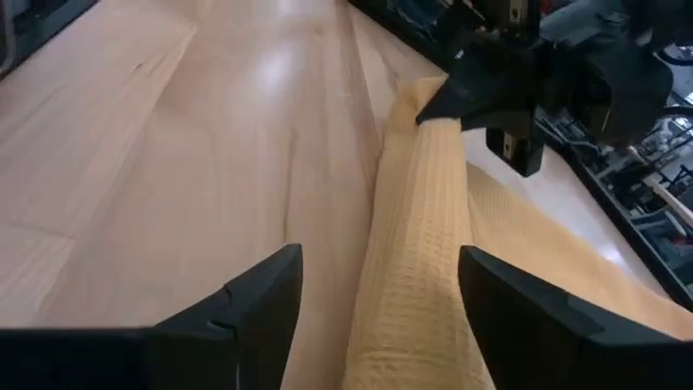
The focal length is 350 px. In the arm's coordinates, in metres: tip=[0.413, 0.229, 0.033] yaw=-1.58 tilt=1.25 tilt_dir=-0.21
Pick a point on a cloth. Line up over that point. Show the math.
Cloth: pixel (413, 321)
Where the gripper would land: (314, 317)
Offset right in the picture ≈ 0.016 m
Offset up in the picture ≈ -0.014 m
Picture right, in the arm's axes = (cos(yaw), sin(yaw)) = (cos(-1.58), sin(-1.58)) = (-0.009, -1.000)
Picture up, in the arm's axes = (-sin(yaw), cos(yaw)) = (1.000, -0.009)
Move = offset right * picture right + offset up * picture up = 0.016 * (-0.009, -1.000) + (-0.014) * (1.000, -0.009) = (-0.014, -0.016) m
Target = tip + move = (0.413, 0.229) + (-0.014, -0.016) = (0.399, 0.213) m
Length of the move = sqrt((-0.014)^2 + (-0.016)^2) = 0.021 m
Lined up already (within 0.02 m)? 0.021 >= 0.02, so no
